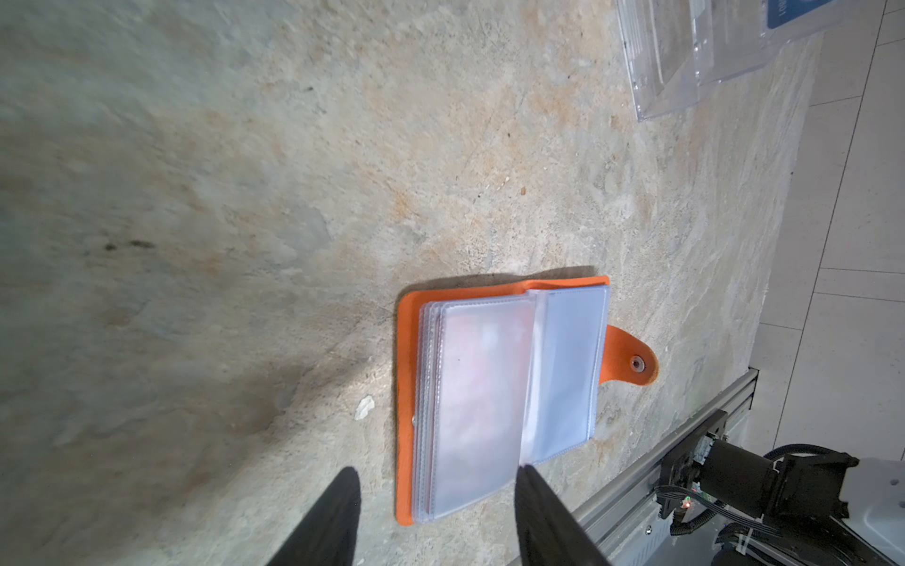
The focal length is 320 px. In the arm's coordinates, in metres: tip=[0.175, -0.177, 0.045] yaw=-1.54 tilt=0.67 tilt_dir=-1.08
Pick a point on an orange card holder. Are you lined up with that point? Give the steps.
Orange card holder: pixel (489, 392)
Going straight down, the gripper lands at: (372, 420)
Offset right in the picture ≈ 0.050 m
Offset up in the picture ≈ 0.002 m
Picture right, in the arm's axes = (cos(yaw), sin(yaw)) = (cos(-1.54), sin(-1.54)) = (0.031, -1.000)
Picture up, in the arm's axes = (-sin(yaw), cos(yaw)) = (1.000, 0.031)
Move = offset right × picture right + offset up × picture up = 0.050 × (0.031, -1.000) + 0.002 × (1.000, 0.031) = (0.004, -0.050) m
New position = tip + move = (0.175, -0.177) + (0.004, -0.050) = (0.179, -0.227) m
Length of the move = √(0.004² + (-0.050)²) = 0.050 m
Lined up (within 0.02 m)? 0.050 ≥ 0.02, so no
